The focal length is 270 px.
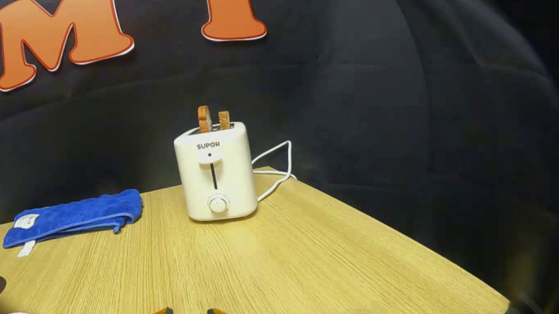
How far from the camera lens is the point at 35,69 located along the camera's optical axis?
392 millimetres

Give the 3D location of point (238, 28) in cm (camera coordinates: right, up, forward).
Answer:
(-6.7, 36.0, 57.6)

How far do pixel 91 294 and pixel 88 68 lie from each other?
0.547 metres

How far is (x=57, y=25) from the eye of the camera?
0.386m

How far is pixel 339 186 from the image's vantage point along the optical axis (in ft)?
2.360

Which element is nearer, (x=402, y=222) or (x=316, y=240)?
(x=316, y=240)

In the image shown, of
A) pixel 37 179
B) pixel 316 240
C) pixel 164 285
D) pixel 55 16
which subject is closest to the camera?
pixel 164 285

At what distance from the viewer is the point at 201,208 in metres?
0.411

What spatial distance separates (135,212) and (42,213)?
0.270 meters

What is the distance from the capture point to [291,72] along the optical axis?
66.7 cm

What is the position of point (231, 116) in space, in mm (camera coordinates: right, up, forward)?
(-115, 117, 645)

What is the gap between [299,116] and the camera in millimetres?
715

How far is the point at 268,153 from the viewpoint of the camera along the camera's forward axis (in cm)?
71.2

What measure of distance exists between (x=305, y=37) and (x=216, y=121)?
1.180 feet

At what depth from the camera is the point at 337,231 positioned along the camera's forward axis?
1.171 ft

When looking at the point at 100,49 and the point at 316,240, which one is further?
the point at 100,49

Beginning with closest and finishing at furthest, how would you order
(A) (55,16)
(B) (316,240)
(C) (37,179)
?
(B) (316,240) < (A) (55,16) < (C) (37,179)

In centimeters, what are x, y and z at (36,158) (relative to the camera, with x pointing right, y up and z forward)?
(-59.1, 2.4, 44.5)

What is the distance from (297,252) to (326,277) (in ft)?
0.213

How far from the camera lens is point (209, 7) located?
0.530m

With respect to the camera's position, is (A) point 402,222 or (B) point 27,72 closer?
(B) point 27,72

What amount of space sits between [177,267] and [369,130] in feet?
1.874

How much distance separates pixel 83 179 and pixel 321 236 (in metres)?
0.582
